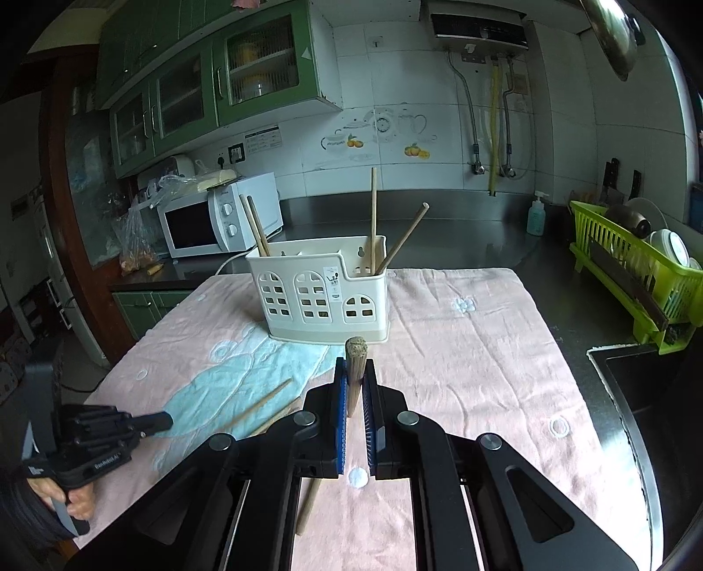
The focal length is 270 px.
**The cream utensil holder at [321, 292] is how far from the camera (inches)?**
~14.2 inches

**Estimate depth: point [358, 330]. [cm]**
~38.3 centimeters

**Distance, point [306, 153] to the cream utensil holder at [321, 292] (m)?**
~0.889 meters

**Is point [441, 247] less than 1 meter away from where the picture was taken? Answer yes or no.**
yes

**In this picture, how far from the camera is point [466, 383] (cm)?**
~30.0 centimeters

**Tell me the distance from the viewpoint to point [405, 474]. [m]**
~0.063 meters

